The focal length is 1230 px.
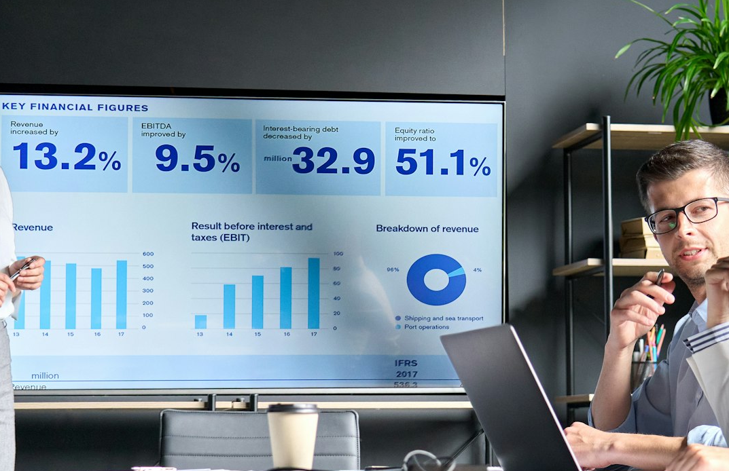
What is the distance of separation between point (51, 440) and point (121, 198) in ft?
2.93

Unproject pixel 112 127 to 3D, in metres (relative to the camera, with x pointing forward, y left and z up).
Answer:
(4.43, 0.90, 0.39)

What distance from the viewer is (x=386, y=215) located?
14.9ft

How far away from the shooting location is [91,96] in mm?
4435

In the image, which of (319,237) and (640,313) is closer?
(640,313)

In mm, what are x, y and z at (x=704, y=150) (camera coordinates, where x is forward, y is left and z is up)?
(2689, -747, 187)

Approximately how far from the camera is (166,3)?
15.1 ft

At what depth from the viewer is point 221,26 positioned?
4.62 m

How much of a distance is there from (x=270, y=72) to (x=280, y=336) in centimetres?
100

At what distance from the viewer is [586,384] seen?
15.1 feet

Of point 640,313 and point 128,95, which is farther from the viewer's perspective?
point 128,95

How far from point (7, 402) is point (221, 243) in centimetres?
151

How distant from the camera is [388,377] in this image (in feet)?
14.7

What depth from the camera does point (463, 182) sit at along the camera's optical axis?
4.55m

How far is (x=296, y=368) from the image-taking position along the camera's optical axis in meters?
4.42

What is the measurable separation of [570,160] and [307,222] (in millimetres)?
1027

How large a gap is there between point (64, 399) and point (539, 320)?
1.74 m

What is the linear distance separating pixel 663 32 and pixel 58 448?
276cm

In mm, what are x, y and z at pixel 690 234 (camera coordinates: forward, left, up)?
(2688, -716, 2)

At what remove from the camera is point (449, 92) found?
15.4 ft
